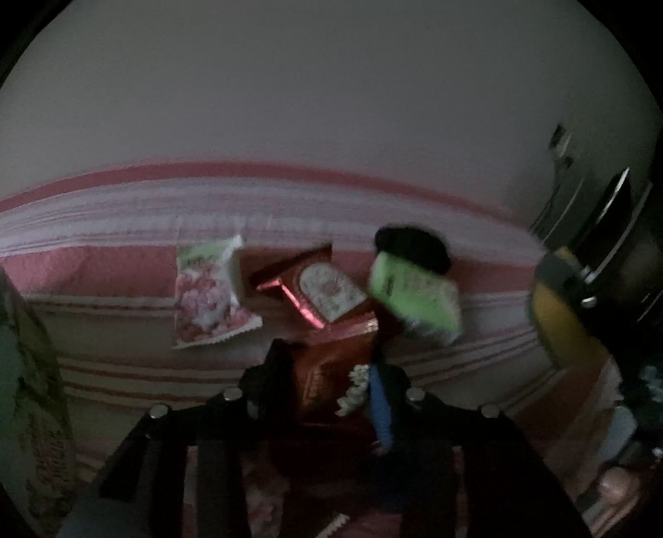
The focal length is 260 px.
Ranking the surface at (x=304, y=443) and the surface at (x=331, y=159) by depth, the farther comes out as the surface at (x=331, y=159).
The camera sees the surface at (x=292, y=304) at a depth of 13.6 cm.
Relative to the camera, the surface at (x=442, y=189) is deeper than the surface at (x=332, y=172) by 7.5 cm.
